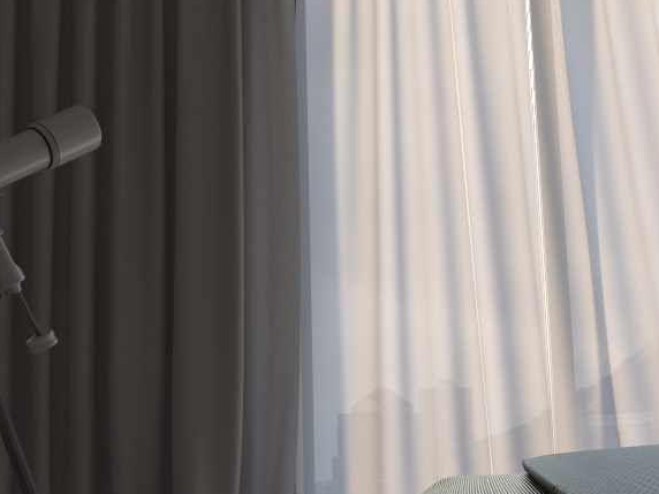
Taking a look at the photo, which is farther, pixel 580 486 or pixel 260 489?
pixel 260 489

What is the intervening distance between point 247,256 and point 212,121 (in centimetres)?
41

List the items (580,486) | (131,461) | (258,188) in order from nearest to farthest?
(580,486)
(131,461)
(258,188)

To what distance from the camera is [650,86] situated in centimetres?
314

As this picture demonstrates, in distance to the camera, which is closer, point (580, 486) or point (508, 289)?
point (580, 486)

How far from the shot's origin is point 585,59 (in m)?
3.18

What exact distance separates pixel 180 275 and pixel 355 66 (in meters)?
0.84

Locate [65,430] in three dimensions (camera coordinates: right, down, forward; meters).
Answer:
(-0.72, 0.50, 2.82)

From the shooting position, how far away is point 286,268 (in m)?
2.92

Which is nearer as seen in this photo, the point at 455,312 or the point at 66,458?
the point at 66,458

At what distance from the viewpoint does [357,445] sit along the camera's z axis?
115 inches

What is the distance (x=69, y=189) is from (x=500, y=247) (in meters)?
1.28

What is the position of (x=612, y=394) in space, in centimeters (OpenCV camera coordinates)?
(85, 44, 303)

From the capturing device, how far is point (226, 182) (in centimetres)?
290

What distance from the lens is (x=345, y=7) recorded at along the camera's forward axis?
3.15 m

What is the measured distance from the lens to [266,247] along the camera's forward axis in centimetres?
291

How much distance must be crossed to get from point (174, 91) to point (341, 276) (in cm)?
75

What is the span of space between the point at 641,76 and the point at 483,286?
84cm

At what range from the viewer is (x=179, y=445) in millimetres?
2709

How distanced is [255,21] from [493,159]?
84cm

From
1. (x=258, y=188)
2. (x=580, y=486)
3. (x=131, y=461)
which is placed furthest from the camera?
(x=258, y=188)

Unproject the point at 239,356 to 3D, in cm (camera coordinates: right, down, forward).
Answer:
(-25, 30, 279)

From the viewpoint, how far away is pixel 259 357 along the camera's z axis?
2864 mm
